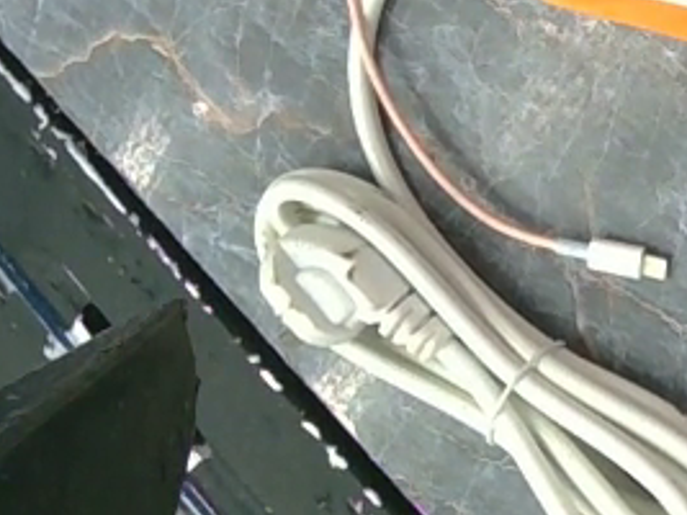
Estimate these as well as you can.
Check: pixel (513, 16) nearer than 20 centimetres to camera?
No
How far from the camera would you say pixel (639, 42) is? Answer in cm. A rough figure will do. Spell it out.
Twenty-seven centimetres
Looking at this photo, what's the depth of pixel (99, 372)? Answer in cm. A rough figure will do. Spell it out.
Twelve centimetres
Is pixel (310, 233) nearer to the camera than pixel (240, 261), or the other way round?
Pixel (310, 233)
Does pixel (353, 114) lie beyond 17 centimetres of the camera?
Yes
